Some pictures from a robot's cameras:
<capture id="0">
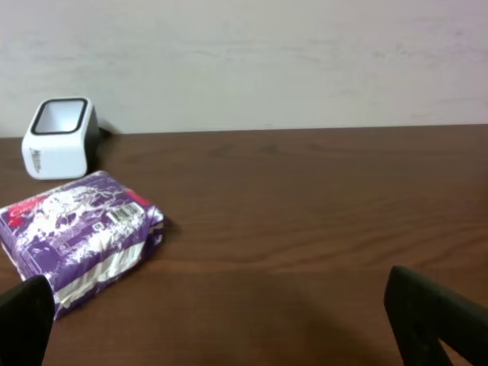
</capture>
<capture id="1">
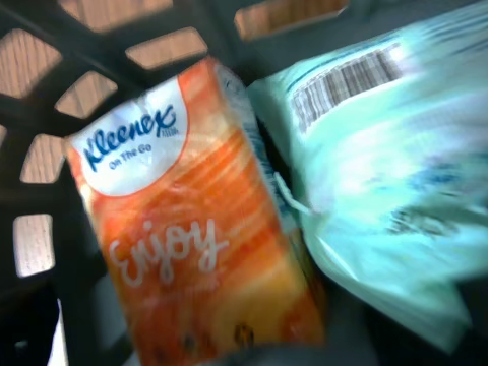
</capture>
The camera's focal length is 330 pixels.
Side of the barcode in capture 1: right.
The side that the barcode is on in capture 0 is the left.
